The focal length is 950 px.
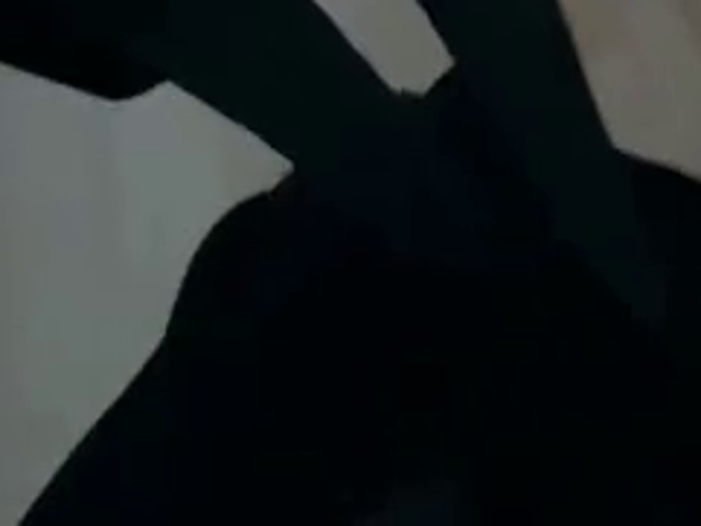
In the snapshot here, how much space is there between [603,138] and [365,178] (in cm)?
2.6

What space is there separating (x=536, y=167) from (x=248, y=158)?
208 millimetres

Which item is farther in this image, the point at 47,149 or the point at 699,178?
the point at 47,149

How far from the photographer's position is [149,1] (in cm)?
10.1

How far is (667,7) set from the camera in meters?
0.276

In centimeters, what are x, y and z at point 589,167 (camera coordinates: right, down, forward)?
(2.6, -1.0, 9.9)

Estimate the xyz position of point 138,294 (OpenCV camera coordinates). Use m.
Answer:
(-0.059, 0.010, 0.290)

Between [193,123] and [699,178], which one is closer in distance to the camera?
[699,178]

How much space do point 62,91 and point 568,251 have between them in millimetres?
270

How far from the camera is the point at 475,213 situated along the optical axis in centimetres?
10.4

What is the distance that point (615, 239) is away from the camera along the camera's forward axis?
0.100 metres

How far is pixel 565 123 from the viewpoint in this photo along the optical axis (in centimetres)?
9.8

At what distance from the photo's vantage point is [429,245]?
105 millimetres

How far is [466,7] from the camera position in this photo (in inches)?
3.82

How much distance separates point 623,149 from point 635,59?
0.032 meters

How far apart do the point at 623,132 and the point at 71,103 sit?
0.597ft

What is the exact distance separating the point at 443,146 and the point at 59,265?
0.732 ft

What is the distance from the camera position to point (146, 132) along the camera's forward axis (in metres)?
0.318

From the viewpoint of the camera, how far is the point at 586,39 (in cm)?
28.1

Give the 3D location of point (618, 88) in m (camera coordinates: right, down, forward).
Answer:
(0.078, -0.051, 0.269)
